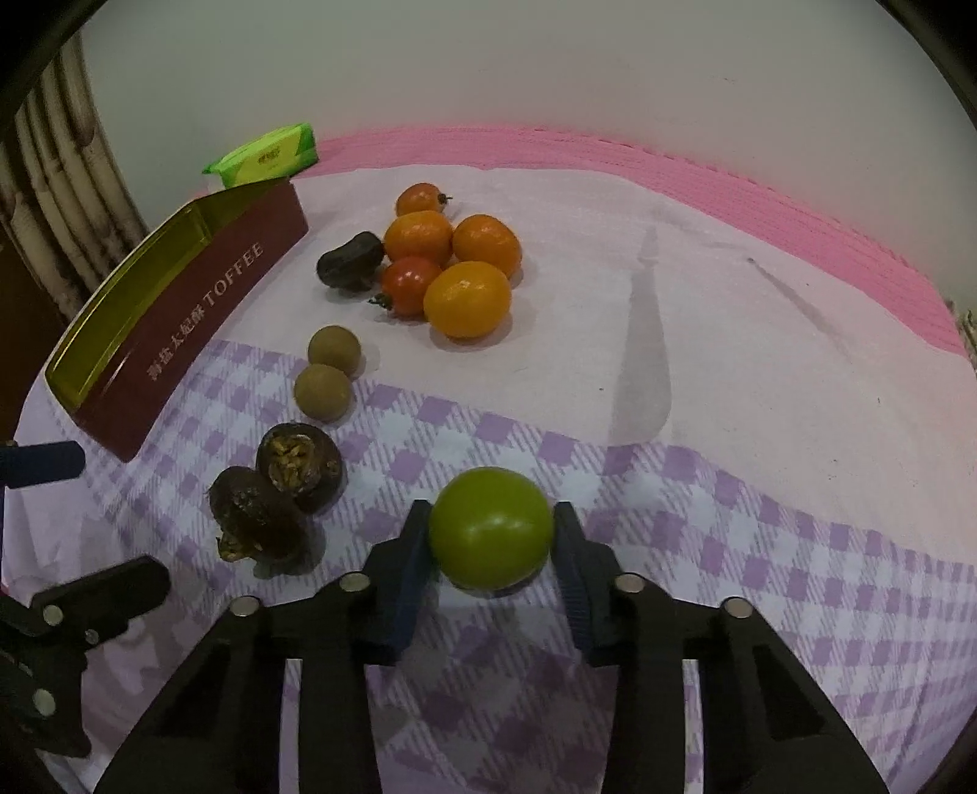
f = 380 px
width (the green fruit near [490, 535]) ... 3.5 cm.
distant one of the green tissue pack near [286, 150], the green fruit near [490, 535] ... The green tissue pack.
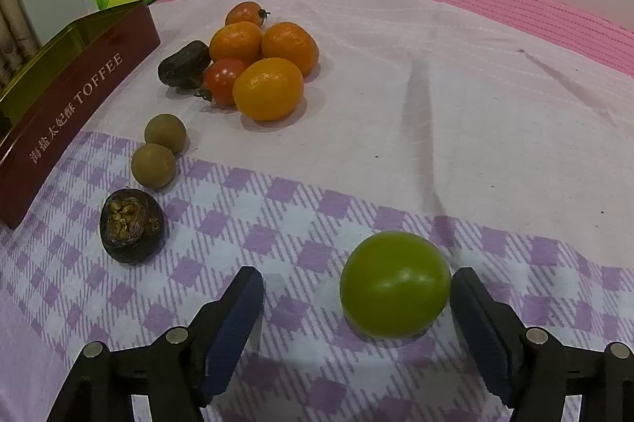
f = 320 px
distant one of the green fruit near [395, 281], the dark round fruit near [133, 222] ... The dark round fruit.
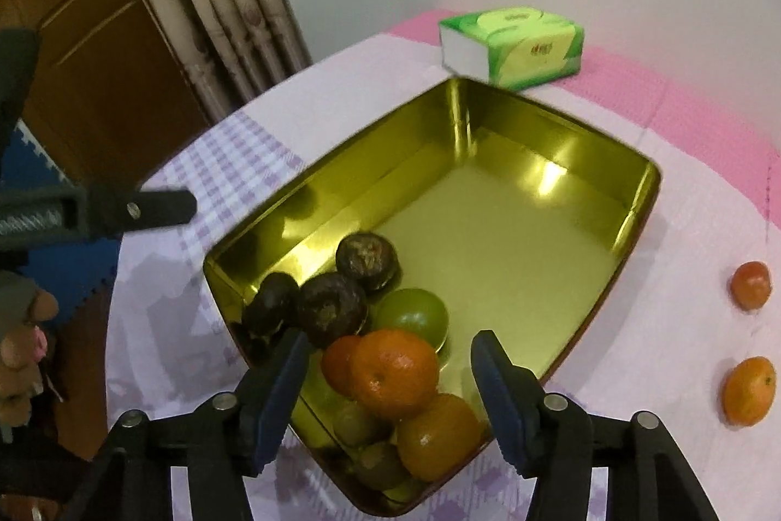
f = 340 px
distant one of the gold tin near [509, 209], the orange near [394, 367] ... The gold tin.
